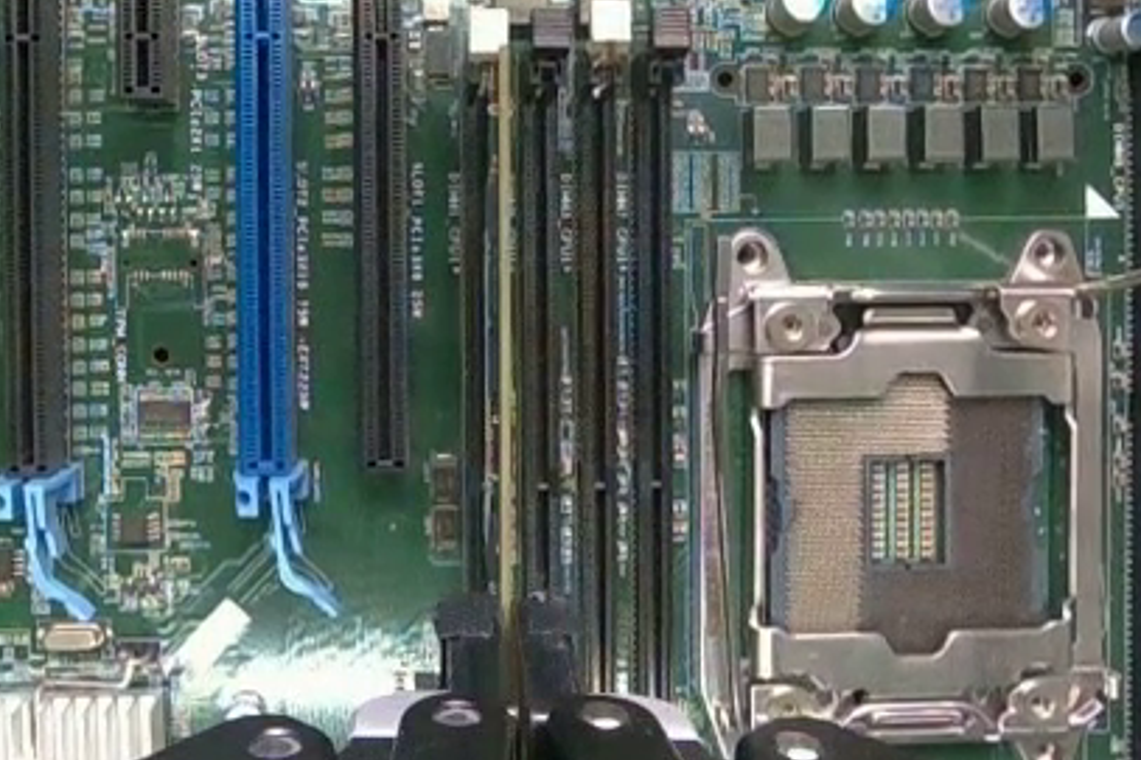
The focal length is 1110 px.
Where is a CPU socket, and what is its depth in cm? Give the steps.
Location: (926, 419)
Edge pixels: (752, 504), (1103, 504)
Size in pixels = 1103 − 752 = 351 px
Physical size ≈ 6.6 cm
Depth = focal length × physical size / size in pixels = 1110 × 6.6 / 351 = 20.9 cm
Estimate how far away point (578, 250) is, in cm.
19.9
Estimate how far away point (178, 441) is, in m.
0.20
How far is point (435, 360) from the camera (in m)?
0.20
